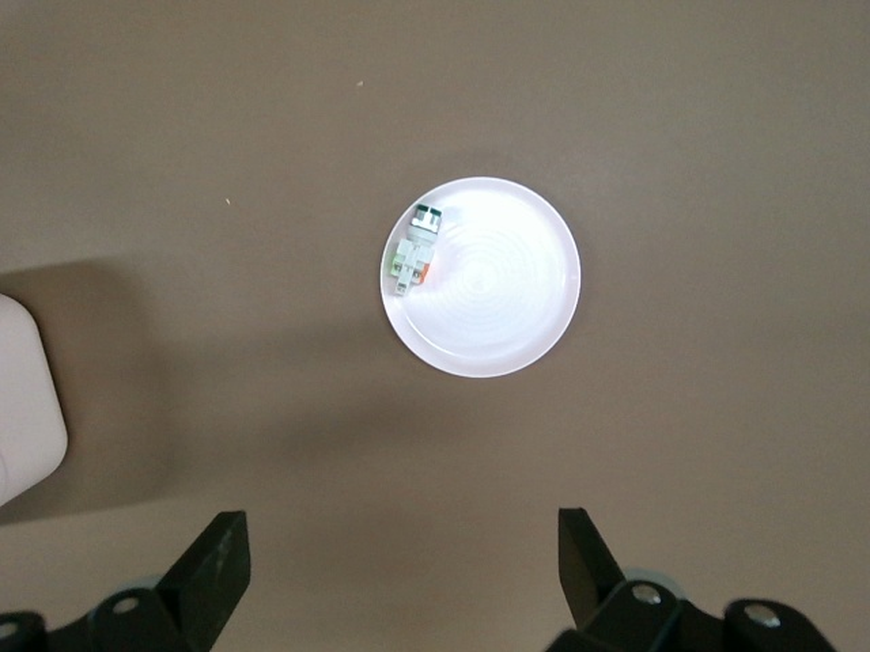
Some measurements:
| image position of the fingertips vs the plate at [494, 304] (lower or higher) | Lower |
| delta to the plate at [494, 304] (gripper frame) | Right: 0.07 m, up: 0.04 m, forward: 0.35 m |
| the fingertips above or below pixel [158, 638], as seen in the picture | Above |
